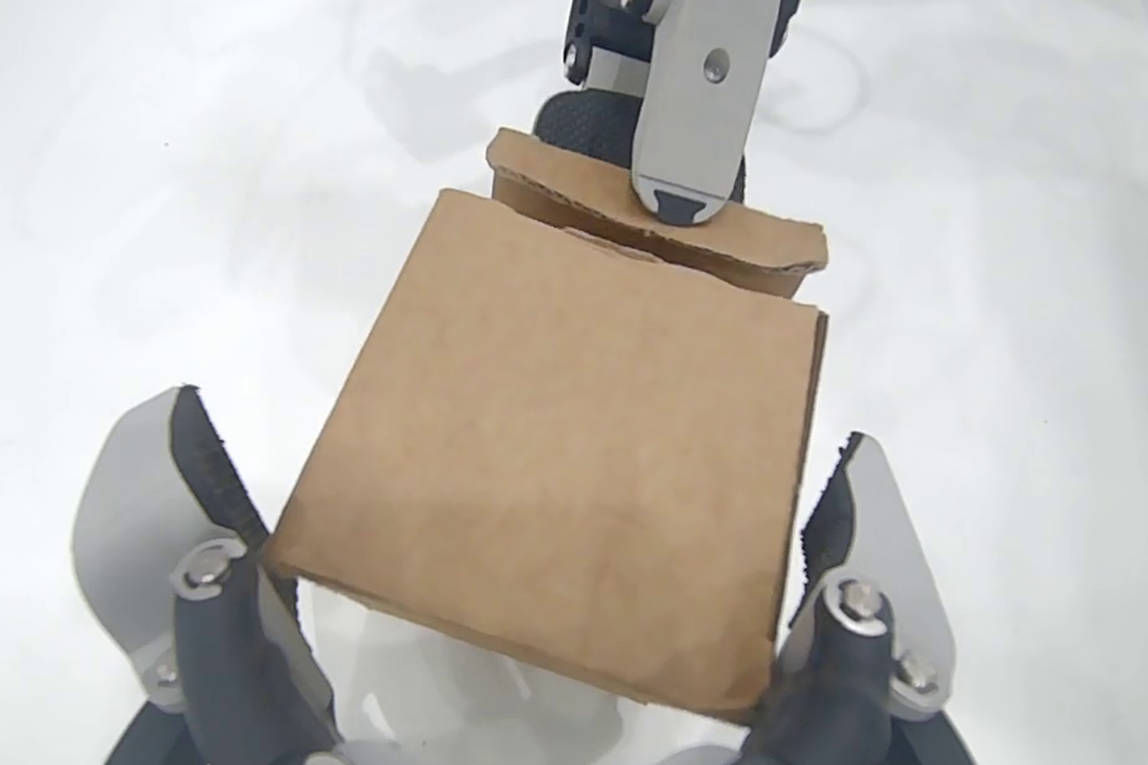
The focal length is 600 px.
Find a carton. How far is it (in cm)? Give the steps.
Location: (563, 437)
Edge pixels: (367, 340), (798, 487)
Apparent size = sqrt((798 - 367)^2 + (487 - 340)^2) = 455 px
Actual size ≈ 8.5 cm
Distance from the camera = focal length * actual size / apparent size = 600 * 8.5 / 455 = 11.2 cm
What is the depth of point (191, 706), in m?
0.06
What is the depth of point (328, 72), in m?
0.24
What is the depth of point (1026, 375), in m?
0.21
